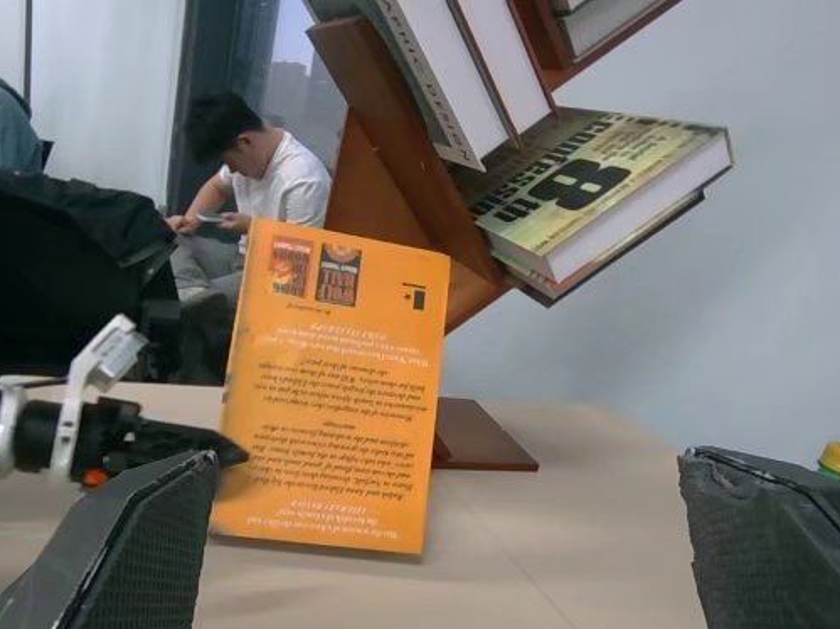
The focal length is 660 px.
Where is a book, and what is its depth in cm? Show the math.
Position in the image: (593, 175)
Endpoints: (488, 237), (686, 122)
Span in pixels = sqrt((686 - 488)^2 + (237 - 122)^2) = 229 px
Actual span: about 16.9 cm
Depth = focal length * actual span / span in pixels = 660 * 16.9 / 229 = 48.7 cm
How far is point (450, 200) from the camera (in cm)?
55.7
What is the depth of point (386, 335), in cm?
51.9
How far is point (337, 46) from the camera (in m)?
0.53
